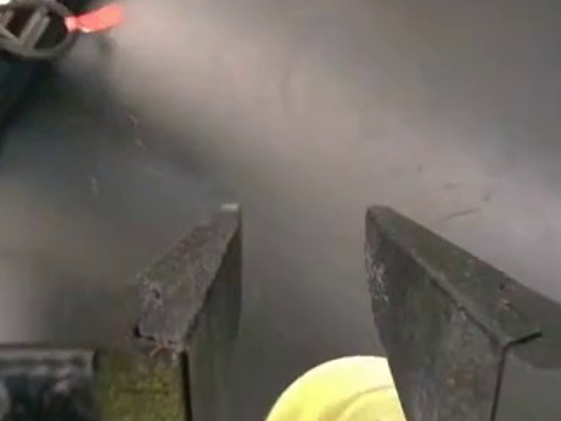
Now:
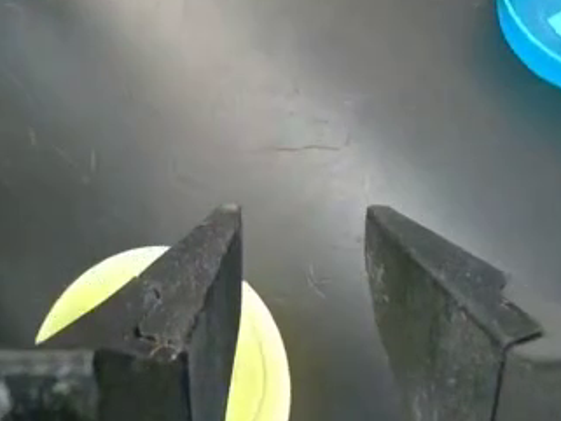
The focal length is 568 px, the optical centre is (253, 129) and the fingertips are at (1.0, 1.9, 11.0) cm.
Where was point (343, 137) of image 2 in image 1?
[480, 193]
